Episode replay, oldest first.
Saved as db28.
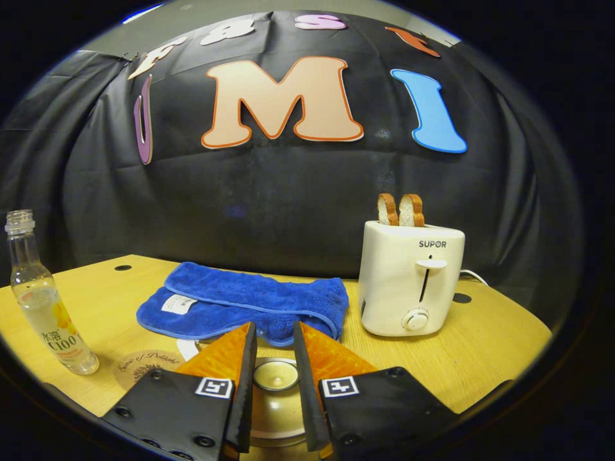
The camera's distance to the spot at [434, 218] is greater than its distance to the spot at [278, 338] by 19.8 cm.
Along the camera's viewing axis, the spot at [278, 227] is 46.2 cm out.
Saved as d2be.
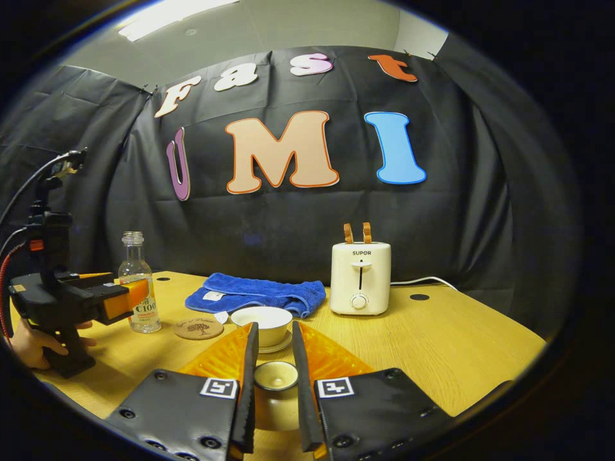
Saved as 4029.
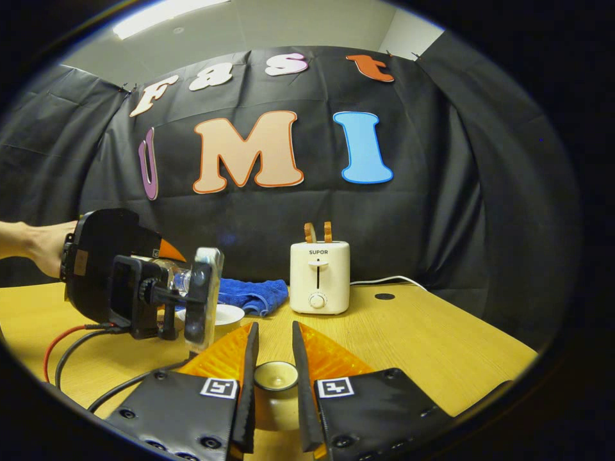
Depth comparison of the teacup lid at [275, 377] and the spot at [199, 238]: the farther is the spot at [199, 238].
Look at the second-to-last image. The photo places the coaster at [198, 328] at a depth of 30.1 cm.
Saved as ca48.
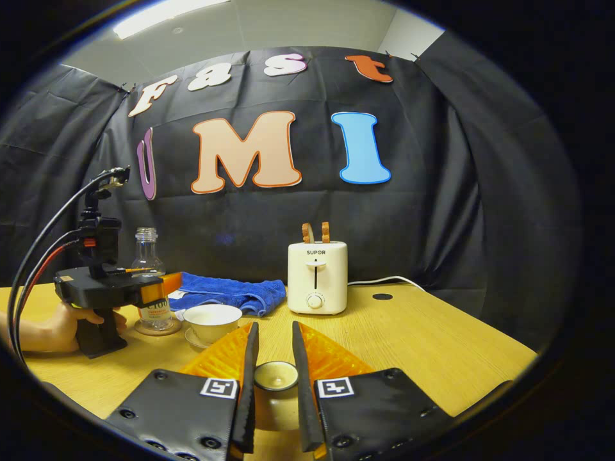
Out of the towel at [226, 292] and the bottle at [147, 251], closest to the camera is the bottle.
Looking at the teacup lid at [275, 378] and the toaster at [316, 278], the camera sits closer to the teacup lid.
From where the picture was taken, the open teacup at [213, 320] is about 24.0 cm away.
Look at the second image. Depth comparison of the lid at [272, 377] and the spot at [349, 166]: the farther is the spot at [349, 166].
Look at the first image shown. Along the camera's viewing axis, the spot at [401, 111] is 37.9 cm out.
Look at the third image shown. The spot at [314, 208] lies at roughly 62.7 cm from the camera.
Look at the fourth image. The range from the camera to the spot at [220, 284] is 50.2 cm.
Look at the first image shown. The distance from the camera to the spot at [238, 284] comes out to 34.1 cm.
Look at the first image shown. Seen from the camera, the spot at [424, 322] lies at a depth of 21.0 cm.
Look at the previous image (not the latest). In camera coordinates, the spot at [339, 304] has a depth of 39.8 cm.
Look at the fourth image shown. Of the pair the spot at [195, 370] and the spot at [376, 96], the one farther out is the spot at [376, 96].
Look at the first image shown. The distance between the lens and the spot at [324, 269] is 48.0 cm.
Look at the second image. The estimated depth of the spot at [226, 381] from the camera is 5.5 cm.
